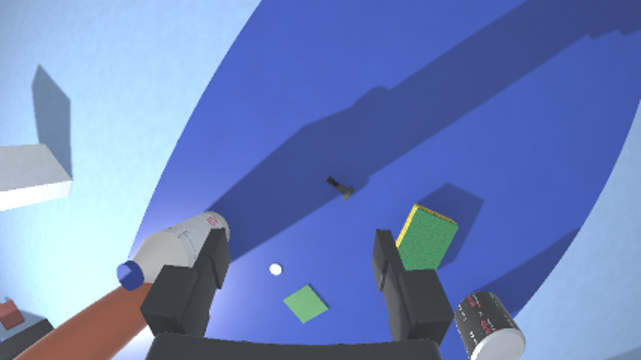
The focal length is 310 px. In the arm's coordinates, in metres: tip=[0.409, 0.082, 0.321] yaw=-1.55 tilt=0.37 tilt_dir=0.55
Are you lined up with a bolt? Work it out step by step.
Bolt: at (340, 189)
Spot straight below the gripper: (341, 187)
Error right in the image ≈ -0.001 m
Error up in the image ≈ -0.002 m
Image right, in the arm's axes = (cos(yaw), sin(yaw)) = (cos(-1.55), sin(-1.55)) = (0.021, -1.000)
Image up, in the arm's axes = (-sin(yaw), cos(yaw)) = (1.000, 0.021)
Move = error right × image right + error up × image up = -0.001 × (0.021, -1.000) + (-0.002) × (1.000, 0.021) = (-0.002, 0.001) m
New position = tip + move = (0.409, 0.082) + (-0.002, 0.001) = (0.407, 0.083) m
Length of the move = √((-0.002)² + 0.001²) = 0.002 m
Lined up (within 0.02 m)? 0.002 < 0.02, so yes
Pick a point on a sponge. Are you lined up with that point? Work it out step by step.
Sponge: at (425, 238)
Spot straight below the gripper: (341, 187)
Error right in the image ≈ 0.109 m
Error up in the image ≈ -0.059 m
Image right, in the arm's axes = (cos(yaw), sin(yaw)) = (cos(-1.55), sin(-1.55)) = (0.021, -1.000)
Image up, in the arm's axes = (-sin(yaw), cos(yaw)) = (1.000, 0.021)
Move = error right × image right + error up × image up = 0.109 × (0.021, -1.000) + (-0.059) × (1.000, 0.021) = (-0.057, -0.110) m
New position = tip + move = (0.409, 0.082) + (-0.057, -0.110) = (0.352, -0.028) m
Length of the move = √((-0.057)² + (-0.110)²) = 0.124 m
Lined up (within 0.02 m)? 0.124 ≥ 0.02, so no
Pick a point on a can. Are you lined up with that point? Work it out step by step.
Can: at (488, 333)
Spot straight below the gripper: (341, 187)
Error right in the image ≈ 0.190 m
Error up in the image ≈ -0.156 m
Image right, in the arm's axes = (cos(yaw), sin(yaw)) = (cos(-1.55), sin(-1.55)) = (0.021, -1.000)
Image up, in the arm's axes = (-sin(yaw), cos(yaw)) = (1.000, 0.021)
Move = error right × image right + error up × image up = 0.190 × (0.021, -1.000) + (-0.156) × (1.000, 0.021) = (-0.152, -0.193) m
New position = tip + move = (0.409, 0.082) + (-0.152, -0.193) = (0.257, -0.111) m
Length of the move = √((-0.152)² + (-0.193)²) = 0.246 m
Lined up (within 0.02 m)? 0.246 ≥ 0.02, so no
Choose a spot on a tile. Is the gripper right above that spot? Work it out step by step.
Tile: at (306, 303)
Spot straight below the gripper: (341, 187)
Error right in the image ≈ -0.049 m
Error up in the image ≈ -0.178 m
Image right, in the arm's axes = (cos(yaw), sin(yaw)) = (cos(-1.55), sin(-1.55)) = (0.021, -1.000)
Image up, in the arm's axes = (-sin(yaw), cos(yaw)) = (1.000, 0.021)
Move = error right × image right + error up × image up = -0.049 × (0.021, -1.000) + (-0.178) × (1.000, 0.021) = (-0.179, 0.045) m
New position = tip + move = (0.409, 0.082) + (-0.179, 0.045) = (0.230, 0.127) m
Length of the move = √((-0.179)² + 0.045²) = 0.185 m
Lined up (within 0.02 m)? 0.185 ≥ 0.02, so no
